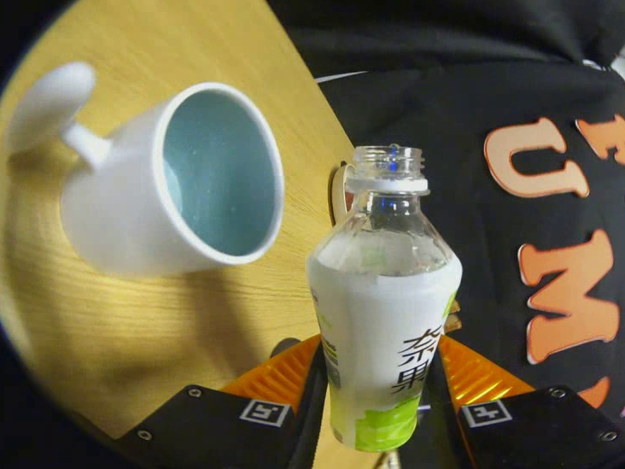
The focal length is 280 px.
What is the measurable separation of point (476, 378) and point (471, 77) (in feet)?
3.44

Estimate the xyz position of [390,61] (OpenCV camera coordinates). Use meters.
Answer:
(0.237, -0.711, 0.790)

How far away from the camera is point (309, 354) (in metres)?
0.12

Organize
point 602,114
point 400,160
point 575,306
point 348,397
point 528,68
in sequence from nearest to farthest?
1. point 400,160
2. point 348,397
3. point 575,306
4. point 602,114
5. point 528,68

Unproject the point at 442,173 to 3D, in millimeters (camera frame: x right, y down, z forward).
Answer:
(330, -180, 649)

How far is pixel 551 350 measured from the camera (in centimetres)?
40.9

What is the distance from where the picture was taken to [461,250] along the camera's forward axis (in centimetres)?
57.3

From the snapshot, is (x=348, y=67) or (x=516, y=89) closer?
(x=516, y=89)

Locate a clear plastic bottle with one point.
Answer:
(383, 304)

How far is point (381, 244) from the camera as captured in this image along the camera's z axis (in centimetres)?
8.8

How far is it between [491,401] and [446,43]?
1107 mm

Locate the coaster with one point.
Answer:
[341,194]

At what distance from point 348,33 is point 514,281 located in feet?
3.26

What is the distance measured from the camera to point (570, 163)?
0.51 meters

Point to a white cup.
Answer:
(172, 181)

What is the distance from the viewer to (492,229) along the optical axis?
1.824 ft

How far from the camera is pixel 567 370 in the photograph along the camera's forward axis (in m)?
0.38

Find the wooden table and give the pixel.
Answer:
(108, 330)

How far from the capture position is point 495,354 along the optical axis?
0.47m

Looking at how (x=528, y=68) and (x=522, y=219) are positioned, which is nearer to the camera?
(x=522, y=219)

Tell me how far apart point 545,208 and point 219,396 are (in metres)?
0.75
